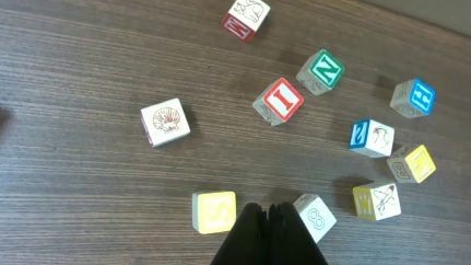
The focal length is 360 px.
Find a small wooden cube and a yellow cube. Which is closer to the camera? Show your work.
Small wooden cube: at (213, 204), depth ≈ 27.6 cm
Yellow cube: at (410, 163), depth ≈ 35.4 cm
Compare the depths: 27.6 < 35.4
Answer: small wooden cube
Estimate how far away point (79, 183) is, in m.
0.275
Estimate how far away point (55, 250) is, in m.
0.260
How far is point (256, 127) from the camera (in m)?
0.337
